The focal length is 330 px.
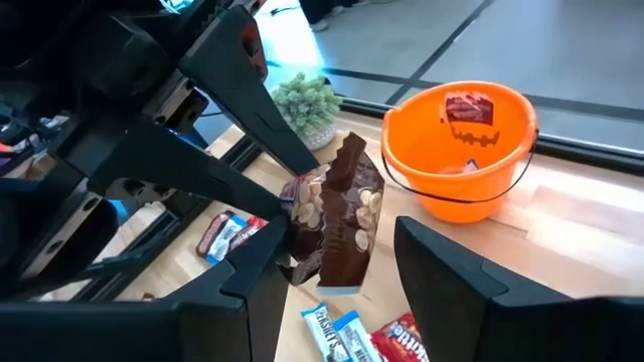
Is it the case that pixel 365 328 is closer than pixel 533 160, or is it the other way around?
pixel 365 328

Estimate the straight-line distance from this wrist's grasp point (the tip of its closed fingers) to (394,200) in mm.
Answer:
415

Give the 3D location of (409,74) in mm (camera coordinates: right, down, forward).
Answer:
(614, -710, 2253)

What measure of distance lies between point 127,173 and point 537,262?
0.425 m

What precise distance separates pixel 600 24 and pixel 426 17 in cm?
122.0

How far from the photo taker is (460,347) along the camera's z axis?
0.068 meters

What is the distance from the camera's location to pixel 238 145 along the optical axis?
76.4 centimetres

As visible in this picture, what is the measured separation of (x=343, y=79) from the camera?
254.8 cm

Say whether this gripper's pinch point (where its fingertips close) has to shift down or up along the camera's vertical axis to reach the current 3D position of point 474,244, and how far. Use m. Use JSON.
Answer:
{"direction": "down", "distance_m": 0.067}

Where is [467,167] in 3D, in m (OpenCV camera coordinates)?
(0.212, -0.015, 0.471)

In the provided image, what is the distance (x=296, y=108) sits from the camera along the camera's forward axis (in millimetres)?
583

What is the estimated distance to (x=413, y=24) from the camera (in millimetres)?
2736

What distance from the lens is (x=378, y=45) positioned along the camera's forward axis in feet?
8.890

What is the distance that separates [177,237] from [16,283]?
1.899 feet

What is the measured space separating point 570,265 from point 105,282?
28.97 inches

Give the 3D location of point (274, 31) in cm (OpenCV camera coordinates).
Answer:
(-54.6, -175.8, 392.8)

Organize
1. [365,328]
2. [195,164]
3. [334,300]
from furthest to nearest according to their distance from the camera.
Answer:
1. [334,300]
2. [365,328]
3. [195,164]

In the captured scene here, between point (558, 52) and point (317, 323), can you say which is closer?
point (317, 323)

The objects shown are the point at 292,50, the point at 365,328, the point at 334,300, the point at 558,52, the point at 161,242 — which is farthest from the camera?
the point at 292,50

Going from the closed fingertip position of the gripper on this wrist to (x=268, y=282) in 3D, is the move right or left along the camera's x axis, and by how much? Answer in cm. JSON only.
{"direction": "left", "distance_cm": 2.2}

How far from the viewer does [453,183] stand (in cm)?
33.7

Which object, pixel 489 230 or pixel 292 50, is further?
pixel 292 50

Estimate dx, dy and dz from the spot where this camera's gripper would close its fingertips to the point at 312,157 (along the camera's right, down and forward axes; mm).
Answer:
(-13, -26, 16)

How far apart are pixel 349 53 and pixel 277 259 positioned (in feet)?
9.662

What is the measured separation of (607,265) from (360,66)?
95.94 inches

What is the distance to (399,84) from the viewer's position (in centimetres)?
221.0

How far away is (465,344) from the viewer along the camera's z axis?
0.066 meters
